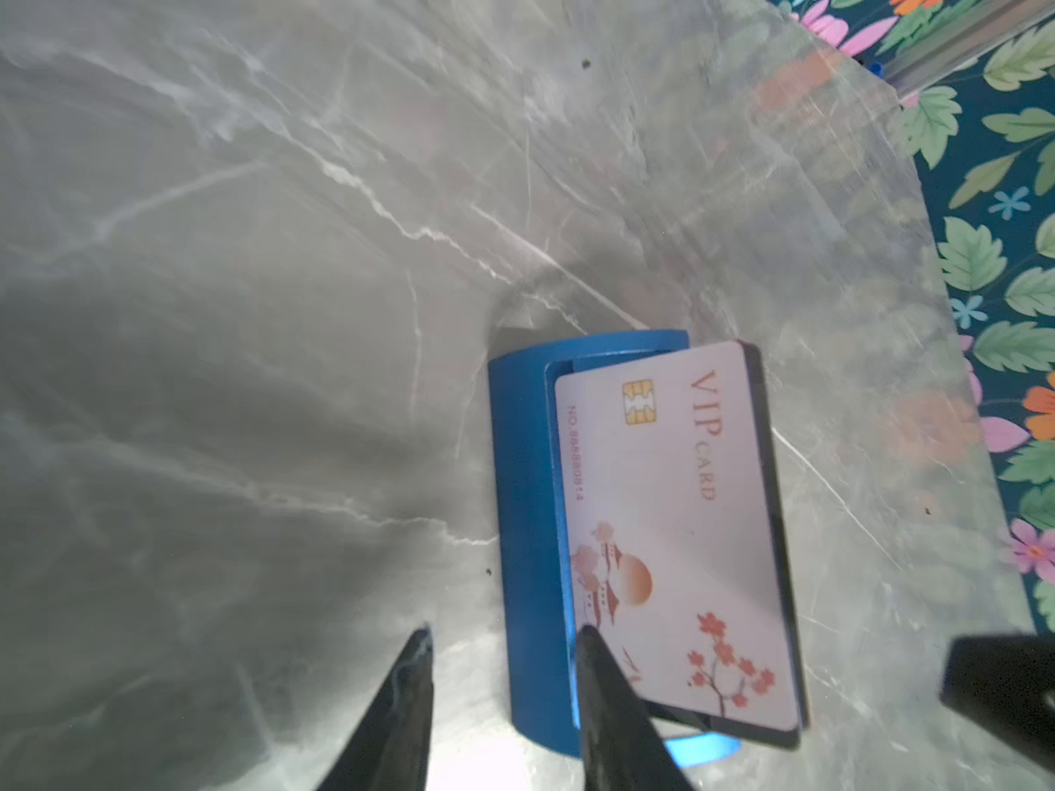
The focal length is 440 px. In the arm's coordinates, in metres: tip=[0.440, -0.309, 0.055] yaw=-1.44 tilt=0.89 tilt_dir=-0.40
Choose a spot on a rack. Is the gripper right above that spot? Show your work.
Rack: at (527, 534)
Spot straight below the gripper: (448, 618)
Gap right in the image ≈ 0.018 m
Gap up in the image ≈ 0.021 m
Image right, in the arm's axes = (cos(yaw), sin(yaw)) = (cos(-1.44), sin(-1.44)) = (0.130, -0.991)
Image up, in the arm's axes = (-sin(yaw), cos(yaw)) = (0.991, 0.130)
Move = gap right · image right + gap up · image up = 0.018 · (0.130, -0.991) + 0.021 · (0.991, 0.130) = (0.023, -0.015) m
Target = tip + move = (0.440, -0.309) + (0.023, -0.015) = (0.463, -0.324) m
Length of the move = √(0.023² + (-0.015)²) = 0.027 m
Lined up (within 0.02 m)? 0.027 ≥ 0.02, so no
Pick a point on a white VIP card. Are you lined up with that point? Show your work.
White VIP card: at (673, 534)
Spot straight below the gripper: (448, 618)
Gap right in the image ≈ 0.040 m
Gap up in the image ≈ 0.021 m
Image right, in the arm's axes = (cos(yaw), sin(yaw)) = (cos(-1.44), sin(-1.44)) = (0.130, -0.991)
Image up, in the arm's axes = (-sin(yaw), cos(yaw)) = (0.991, 0.130)
Move = gap right · image right + gap up · image up = 0.040 · (0.130, -0.991) + 0.021 · (0.991, 0.130) = (0.026, -0.037) m
Target = tip + move = (0.440, -0.309) + (0.026, -0.037) = (0.466, -0.346) m
Length of the move = √(0.026² + (-0.037)²) = 0.045 m
Lined up (within 0.02 m)? 0.045 ≥ 0.02, so no
